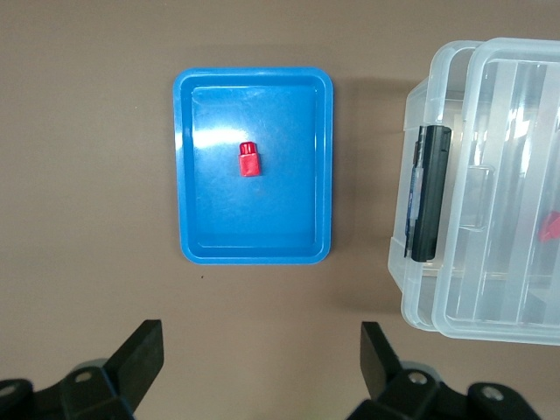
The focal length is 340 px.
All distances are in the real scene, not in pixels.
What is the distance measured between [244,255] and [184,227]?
0.117 meters

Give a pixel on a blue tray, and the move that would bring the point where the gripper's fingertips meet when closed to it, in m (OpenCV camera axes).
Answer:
(289,210), offset (0.022, -0.068, 0.452)

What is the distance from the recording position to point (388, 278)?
637 millimetres

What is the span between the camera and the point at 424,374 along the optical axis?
0.106 meters

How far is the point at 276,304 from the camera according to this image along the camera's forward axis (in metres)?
0.644

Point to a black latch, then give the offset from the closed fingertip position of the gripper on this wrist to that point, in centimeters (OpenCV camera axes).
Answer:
[429,193], offset (19.9, -8.8, 27.2)

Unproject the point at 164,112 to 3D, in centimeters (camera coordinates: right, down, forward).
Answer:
(-20.4, -17.6, 58.6)

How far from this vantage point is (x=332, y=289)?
640 millimetres

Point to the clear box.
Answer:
(490, 262)

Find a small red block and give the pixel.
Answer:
(249, 161)

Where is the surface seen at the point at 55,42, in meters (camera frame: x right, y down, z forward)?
(-0.383, -0.289, 0.567)

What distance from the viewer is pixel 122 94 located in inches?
22.87

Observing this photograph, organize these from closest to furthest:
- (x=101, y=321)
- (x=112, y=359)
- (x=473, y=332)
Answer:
(x=112, y=359)
(x=473, y=332)
(x=101, y=321)

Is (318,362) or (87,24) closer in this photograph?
(87,24)

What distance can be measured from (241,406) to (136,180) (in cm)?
48.8

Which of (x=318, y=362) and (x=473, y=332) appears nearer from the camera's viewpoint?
(x=473, y=332)

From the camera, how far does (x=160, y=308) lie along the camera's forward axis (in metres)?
0.645

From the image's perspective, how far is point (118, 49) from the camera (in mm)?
569

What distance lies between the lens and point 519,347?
2.168ft

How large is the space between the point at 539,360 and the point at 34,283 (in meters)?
0.989

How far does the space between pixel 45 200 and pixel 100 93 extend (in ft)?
0.723
